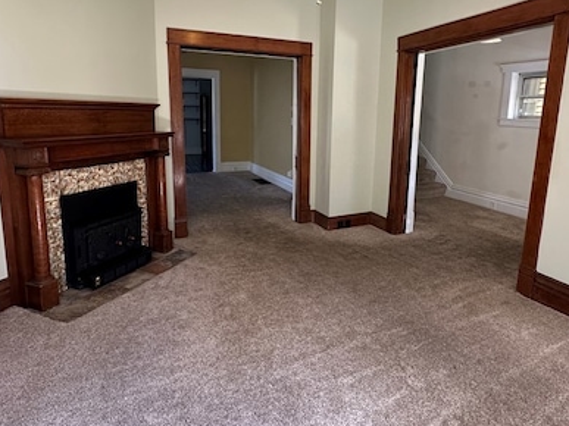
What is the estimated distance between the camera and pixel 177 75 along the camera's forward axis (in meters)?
3.47

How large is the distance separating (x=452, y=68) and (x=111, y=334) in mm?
5641

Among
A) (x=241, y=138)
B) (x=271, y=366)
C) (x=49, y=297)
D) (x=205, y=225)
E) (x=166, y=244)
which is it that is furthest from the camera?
(x=241, y=138)

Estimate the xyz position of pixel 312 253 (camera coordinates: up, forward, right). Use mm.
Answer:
(-355, 3481, 279)

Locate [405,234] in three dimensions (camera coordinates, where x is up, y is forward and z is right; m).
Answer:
(-0.21, 3.99, 1.35)

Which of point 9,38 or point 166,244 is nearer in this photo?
point 9,38

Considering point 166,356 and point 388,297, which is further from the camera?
point 388,297

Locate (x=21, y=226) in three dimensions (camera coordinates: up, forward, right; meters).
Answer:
(-0.07, 2.49, -1.69)

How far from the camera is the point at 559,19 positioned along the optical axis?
2103mm

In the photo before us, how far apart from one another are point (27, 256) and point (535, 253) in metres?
3.47

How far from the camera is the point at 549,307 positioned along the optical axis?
97.7 inches

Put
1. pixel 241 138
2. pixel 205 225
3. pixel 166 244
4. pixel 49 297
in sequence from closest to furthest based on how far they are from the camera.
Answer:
pixel 49 297 → pixel 166 244 → pixel 205 225 → pixel 241 138

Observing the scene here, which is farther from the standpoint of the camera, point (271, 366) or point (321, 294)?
point (321, 294)

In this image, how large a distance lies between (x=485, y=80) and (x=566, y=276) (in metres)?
3.65

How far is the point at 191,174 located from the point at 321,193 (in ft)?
12.8

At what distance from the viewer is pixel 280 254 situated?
3.44 metres

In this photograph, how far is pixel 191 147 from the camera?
902 centimetres

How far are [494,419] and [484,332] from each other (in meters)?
0.70

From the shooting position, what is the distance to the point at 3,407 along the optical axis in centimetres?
176

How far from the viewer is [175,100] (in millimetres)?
3513

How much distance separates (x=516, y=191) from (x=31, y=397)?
534cm

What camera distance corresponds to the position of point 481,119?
509cm

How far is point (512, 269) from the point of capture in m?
3.09
